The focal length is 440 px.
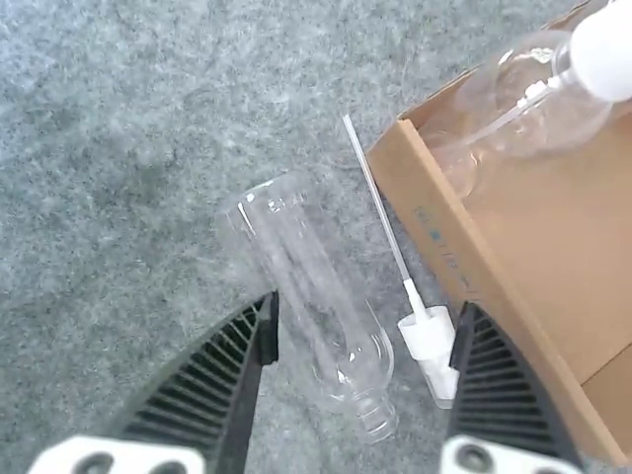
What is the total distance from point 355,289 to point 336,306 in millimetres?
14

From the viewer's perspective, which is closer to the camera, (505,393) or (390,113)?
(505,393)

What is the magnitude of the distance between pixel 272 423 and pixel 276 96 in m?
0.174

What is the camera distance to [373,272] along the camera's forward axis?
237mm

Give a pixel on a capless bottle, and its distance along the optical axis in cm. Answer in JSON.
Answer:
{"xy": [317, 317], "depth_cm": 21.8}

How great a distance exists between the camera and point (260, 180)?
0.239 metres

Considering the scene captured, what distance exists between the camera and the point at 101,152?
0.755ft

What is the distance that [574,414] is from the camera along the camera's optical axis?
177mm

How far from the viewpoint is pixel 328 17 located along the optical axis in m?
0.268

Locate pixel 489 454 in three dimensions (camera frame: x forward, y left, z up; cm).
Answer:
(7.4, -2.7, -3.6)

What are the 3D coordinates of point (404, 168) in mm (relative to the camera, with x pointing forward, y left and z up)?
(198, -35, 31)

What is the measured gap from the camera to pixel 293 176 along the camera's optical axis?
9.60 inches

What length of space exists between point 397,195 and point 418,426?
11.9 centimetres

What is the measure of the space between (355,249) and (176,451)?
0.557ft

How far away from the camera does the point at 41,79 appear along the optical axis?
0.232m

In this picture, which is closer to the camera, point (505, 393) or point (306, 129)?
point (505, 393)

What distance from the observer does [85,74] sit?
23.6 cm
